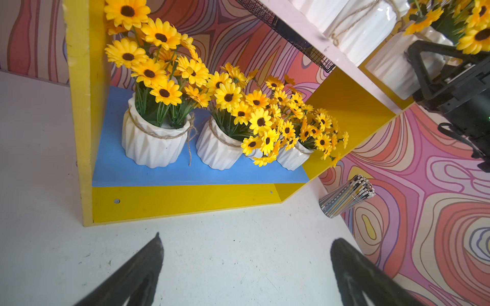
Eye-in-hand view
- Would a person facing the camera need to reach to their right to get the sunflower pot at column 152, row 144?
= yes
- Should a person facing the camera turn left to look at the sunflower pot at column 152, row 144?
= no
